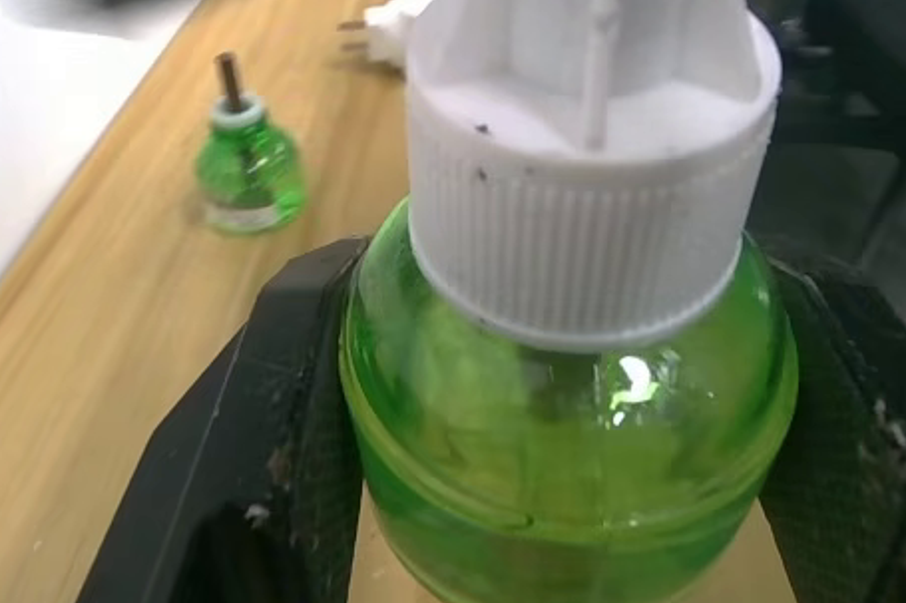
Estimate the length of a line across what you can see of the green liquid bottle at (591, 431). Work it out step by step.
Actual size ≈ 3.6 cm
Endpoints: (349, 406), (775, 451)
Apparent size = sqrt((775 - 349)^2 + (451 - 406)^2) = 428 px
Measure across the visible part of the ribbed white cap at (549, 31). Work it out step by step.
Actual size ≈ 2.6 cm
Endpoints: (415, 31), (765, 31)
Apparent size = 765 - 415 = 350 px
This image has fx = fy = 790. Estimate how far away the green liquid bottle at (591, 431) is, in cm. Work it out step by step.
Distance = focal length * actual size / apparent size = 790 * 3.6 / 428 = 6.6 cm
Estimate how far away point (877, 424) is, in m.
0.060
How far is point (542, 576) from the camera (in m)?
0.066
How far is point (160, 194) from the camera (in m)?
0.337
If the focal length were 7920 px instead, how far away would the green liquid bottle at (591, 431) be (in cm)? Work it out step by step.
Distance = focal length * actual size / apparent size = 7920 * 3.6 / 428 = 66.6 cm
